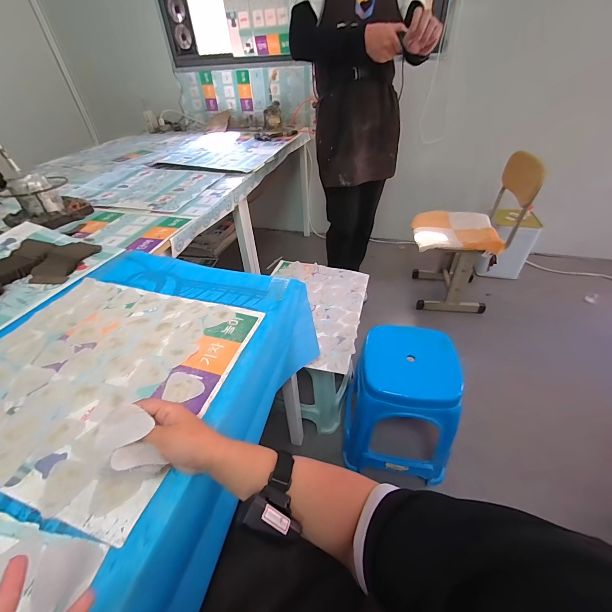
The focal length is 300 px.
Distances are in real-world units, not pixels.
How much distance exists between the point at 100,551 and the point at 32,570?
0.065 m

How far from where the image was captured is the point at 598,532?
1084mm

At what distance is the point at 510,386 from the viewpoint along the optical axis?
4.542 ft

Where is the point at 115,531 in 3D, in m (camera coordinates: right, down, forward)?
(-0.213, 0.251, 0.335)

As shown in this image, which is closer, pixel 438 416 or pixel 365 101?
pixel 438 416

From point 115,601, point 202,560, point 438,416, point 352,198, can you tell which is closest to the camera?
point 115,601

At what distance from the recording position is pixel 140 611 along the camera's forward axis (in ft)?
1.003

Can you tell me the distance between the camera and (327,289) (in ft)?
3.740

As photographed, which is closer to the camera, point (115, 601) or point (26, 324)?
point (115, 601)

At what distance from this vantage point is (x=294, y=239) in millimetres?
2323

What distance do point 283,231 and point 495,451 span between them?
77.53 inches

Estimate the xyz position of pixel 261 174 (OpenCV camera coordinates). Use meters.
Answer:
(-0.203, -0.598, 1.360)

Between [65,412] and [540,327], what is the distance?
207.8cm

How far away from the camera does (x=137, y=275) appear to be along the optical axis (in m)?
0.716

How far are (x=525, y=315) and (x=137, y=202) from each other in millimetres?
2027

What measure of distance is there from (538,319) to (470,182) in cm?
91.0

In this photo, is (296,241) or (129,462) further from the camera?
(296,241)

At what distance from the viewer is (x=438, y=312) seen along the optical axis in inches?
64.35

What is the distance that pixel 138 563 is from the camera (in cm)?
31.3

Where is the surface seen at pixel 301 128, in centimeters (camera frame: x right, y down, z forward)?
(-2.9, -110.3, 186.6)

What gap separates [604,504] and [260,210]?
7.972 ft

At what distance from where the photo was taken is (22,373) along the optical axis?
51.1 cm

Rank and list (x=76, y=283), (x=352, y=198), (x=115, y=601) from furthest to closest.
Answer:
(x=352, y=198) > (x=76, y=283) > (x=115, y=601)
